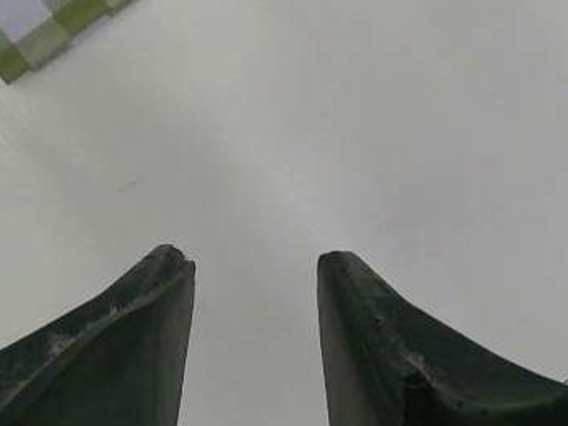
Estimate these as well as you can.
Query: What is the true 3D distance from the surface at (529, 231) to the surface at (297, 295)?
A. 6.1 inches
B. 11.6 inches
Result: A.
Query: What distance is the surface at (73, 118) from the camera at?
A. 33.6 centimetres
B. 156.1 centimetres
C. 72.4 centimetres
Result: A.
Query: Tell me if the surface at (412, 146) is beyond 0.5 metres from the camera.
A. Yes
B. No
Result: B.
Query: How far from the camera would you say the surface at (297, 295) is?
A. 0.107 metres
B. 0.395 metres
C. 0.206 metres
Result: B.
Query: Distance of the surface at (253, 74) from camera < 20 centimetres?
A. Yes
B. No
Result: B.
